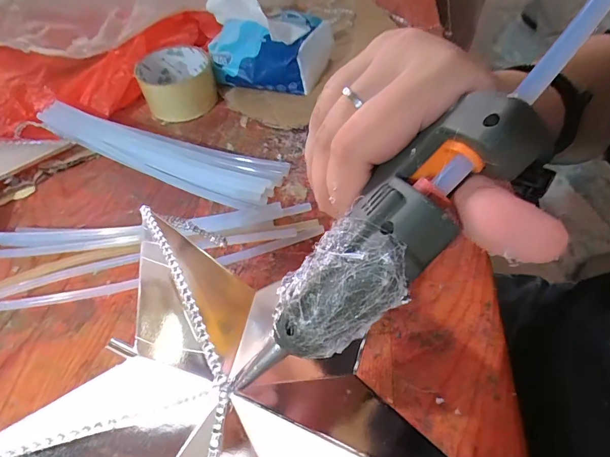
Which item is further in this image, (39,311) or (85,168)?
(85,168)

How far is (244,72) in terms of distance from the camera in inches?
16.52

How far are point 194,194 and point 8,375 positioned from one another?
0.631 feet

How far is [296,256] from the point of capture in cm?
31.0

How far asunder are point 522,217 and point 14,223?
41.3cm

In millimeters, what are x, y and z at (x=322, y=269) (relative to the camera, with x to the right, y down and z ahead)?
(6, 14, 128)

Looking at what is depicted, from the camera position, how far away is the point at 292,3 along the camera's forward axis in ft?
1.784

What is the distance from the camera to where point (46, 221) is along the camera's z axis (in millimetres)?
353

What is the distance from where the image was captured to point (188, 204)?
0.354 metres

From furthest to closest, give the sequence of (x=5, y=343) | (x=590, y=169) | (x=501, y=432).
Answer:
(x=590, y=169) > (x=5, y=343) > (x=501, y=432)

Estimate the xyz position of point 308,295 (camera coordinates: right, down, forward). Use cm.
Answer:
(0.1, 2.3, 12.7)

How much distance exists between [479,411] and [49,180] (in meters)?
0.426

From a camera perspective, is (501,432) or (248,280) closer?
(501,432)

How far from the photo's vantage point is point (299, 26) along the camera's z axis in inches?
15.95

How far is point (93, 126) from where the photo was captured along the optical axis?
39.0 centimetres

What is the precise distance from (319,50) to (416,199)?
0.354 metres

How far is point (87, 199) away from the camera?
1.202 ft

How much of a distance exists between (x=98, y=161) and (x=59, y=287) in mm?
145

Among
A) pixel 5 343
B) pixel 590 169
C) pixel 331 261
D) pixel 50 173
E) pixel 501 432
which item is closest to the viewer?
pixel 331 261

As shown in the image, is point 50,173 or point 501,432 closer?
point 501,432

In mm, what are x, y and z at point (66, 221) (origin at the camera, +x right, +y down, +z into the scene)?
(-220, -6, 352)

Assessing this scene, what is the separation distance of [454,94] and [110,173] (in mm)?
352

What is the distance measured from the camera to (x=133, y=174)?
0.375m
